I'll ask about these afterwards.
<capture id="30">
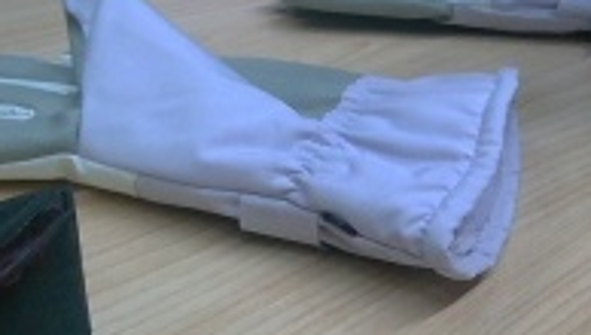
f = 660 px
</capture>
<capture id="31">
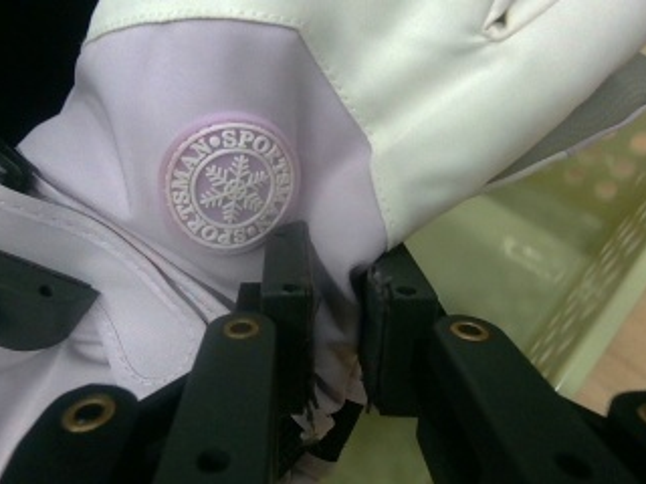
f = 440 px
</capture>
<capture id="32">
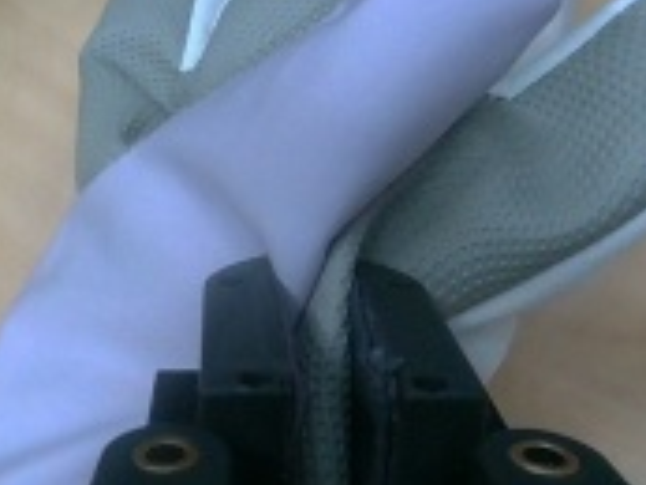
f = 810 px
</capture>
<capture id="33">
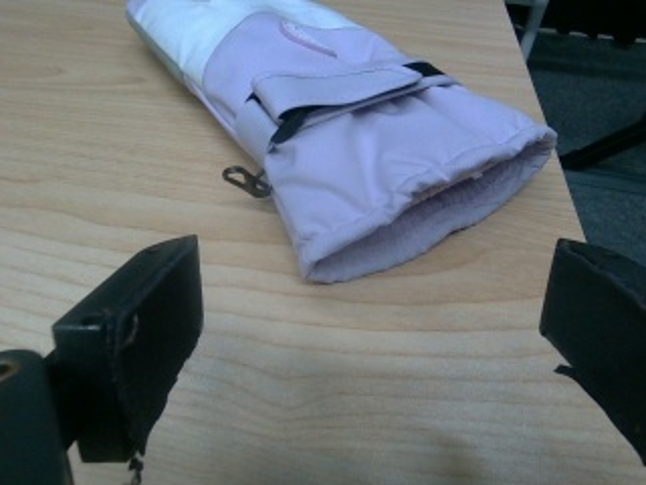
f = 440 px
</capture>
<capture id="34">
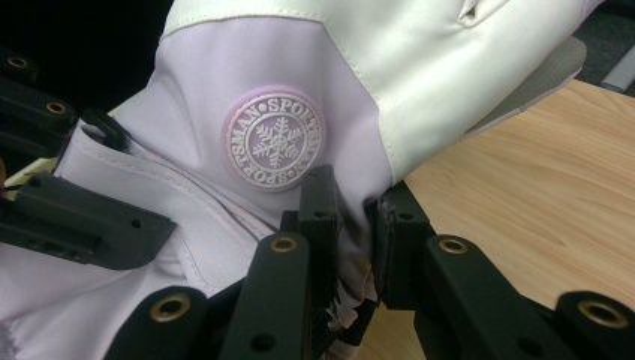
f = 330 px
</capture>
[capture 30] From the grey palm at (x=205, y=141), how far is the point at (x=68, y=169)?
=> That's roughly 0.060 m.
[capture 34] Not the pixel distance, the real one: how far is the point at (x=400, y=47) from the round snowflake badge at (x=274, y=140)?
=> It's about 0.040 m.
